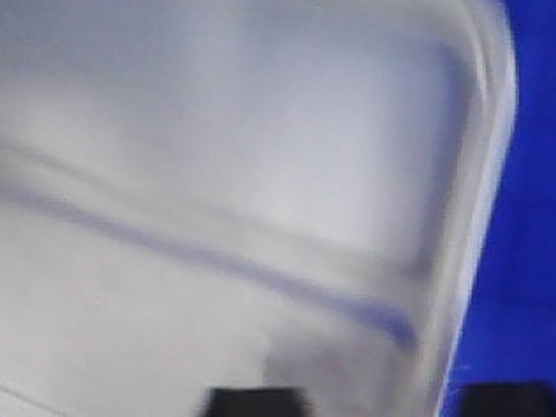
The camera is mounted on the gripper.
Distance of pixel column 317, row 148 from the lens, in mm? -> 182 mm
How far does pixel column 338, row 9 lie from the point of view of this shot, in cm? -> 18.0 cm
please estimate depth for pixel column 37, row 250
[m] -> 0.226 m
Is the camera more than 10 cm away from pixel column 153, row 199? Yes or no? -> yes
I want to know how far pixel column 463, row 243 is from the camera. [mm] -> 168 mm
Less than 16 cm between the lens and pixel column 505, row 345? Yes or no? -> no
